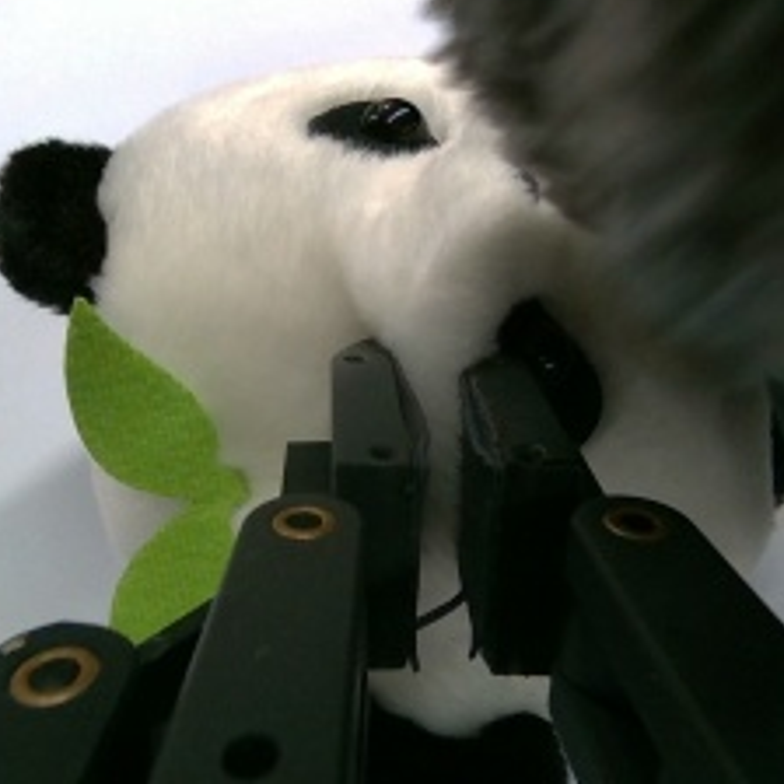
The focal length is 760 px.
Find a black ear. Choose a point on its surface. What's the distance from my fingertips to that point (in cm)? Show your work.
Where the fingertips would meet: at (422, 414), depth ≈ 11.4 cm
Black ear: at (43, 222), depth ≈ 11.6 cm
Forward = object depth - fingertip depth = 11.6 - 11.4 = 0.2 cm
Right of the fingertips ≈ -5.8 cm
Down from the fingertips ≈ -2.9 cm
Straight-line distance = √(forward² + right² + down²) = √(0.2² + (-5.8)² + (-2.9)²) = 6.5 cm
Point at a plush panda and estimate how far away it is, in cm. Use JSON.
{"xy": [313, 215], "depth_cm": 10.8}
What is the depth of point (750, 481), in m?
0.11
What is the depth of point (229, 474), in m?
0.12
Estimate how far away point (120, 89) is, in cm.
28.4
